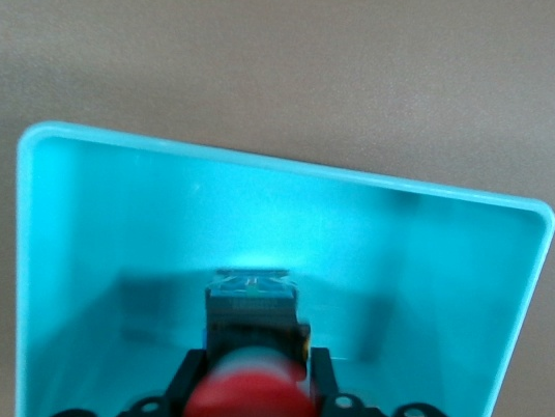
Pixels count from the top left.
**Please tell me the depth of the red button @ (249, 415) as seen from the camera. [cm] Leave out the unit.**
10.6

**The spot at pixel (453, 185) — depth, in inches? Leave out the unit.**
7.2

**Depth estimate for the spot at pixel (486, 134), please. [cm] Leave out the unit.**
17.9

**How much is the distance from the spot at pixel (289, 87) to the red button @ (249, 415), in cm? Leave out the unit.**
12.1

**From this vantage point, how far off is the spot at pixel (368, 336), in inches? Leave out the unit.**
7.7

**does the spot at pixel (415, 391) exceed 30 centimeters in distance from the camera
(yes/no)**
no

